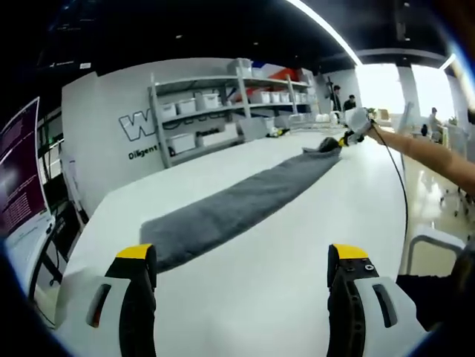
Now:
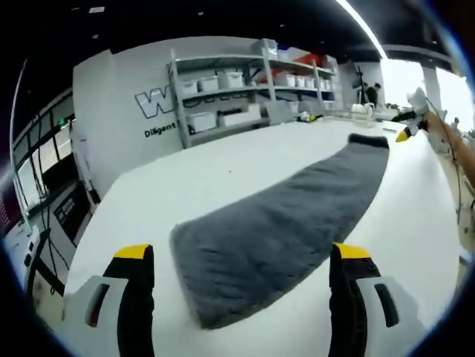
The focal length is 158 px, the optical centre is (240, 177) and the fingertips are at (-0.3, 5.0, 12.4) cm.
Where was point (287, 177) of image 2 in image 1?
[230, 185]
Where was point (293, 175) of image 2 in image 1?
[236, 183]
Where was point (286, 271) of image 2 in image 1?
[203, 249]
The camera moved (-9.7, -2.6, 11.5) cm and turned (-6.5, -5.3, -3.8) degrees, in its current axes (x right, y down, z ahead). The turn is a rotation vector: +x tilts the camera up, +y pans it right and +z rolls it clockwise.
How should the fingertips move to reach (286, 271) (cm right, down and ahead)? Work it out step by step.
Match in image 1: (203, 249)
Lens distortion: too large to triangulate
Depth ≈ 14.5 cm
Right of the camera ≈ 4.9 cm
Down from the camera ≈ 10.1 cm
Offset = (right, down, depth) − fingertips = (4.9, 10.1, 14.5) − (-0.3, 5.0, 12.4) = (5.2, 5.1, 2.1) cm
Is that point where the fingertips would close? no
